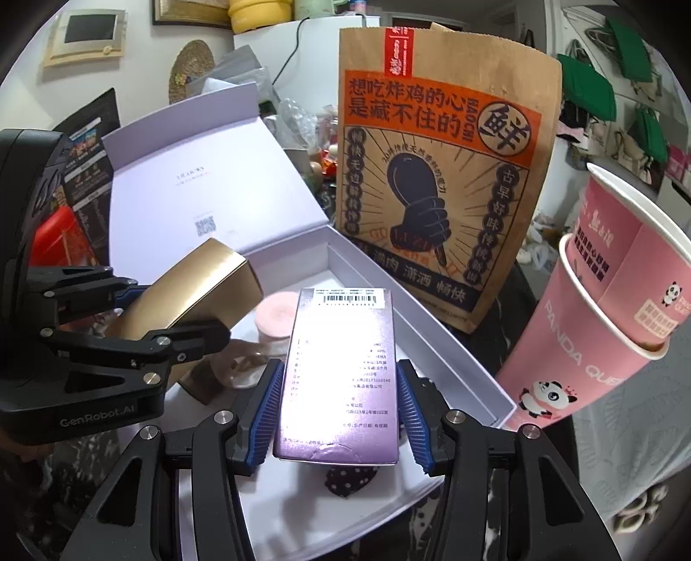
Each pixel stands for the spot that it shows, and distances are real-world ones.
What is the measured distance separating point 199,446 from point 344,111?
0.213m

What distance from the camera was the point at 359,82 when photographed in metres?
0.143

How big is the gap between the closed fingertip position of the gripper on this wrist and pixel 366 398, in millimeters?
28

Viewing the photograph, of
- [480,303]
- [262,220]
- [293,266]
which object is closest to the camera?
[480,303]

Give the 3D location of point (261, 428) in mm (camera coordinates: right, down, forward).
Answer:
(-27, 45, 79)

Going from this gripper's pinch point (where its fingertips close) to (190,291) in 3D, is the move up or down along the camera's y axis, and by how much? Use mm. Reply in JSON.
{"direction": "up", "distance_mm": 38}

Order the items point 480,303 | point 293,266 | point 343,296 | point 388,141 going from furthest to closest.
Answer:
1. point 293,266
2. point 480,303
3. point 388,141
4. point 343,296

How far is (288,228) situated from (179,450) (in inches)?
8.09

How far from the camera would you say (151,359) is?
0.092 m

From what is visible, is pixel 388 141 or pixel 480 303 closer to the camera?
pixel 388 141

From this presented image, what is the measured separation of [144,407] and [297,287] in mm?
200

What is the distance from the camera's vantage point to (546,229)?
56.64 inches

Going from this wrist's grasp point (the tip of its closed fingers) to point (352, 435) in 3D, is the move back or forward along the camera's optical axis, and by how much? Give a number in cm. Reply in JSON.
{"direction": "back", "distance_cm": 3.5}

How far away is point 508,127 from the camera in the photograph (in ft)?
0.353

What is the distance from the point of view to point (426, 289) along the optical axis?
22.0 centimetres

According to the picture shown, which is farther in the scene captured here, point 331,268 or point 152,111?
point 152,111

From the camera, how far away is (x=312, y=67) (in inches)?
24.96

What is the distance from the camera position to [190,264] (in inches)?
5.58

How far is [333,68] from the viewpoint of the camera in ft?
2.079

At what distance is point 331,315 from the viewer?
131mm

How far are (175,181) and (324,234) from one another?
0.594 feet

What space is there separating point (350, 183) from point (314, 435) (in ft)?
0.610

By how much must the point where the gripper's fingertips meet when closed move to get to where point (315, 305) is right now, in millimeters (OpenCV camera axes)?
(-14, -31, 7)

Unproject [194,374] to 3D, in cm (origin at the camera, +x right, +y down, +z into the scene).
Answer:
(-11.0, 6.0, 17.2)

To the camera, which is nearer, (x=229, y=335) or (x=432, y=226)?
(x=229, y=335)

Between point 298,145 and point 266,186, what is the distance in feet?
0.513

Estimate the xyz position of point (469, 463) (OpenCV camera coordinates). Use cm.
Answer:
(3.5, 4.6, 5.5)
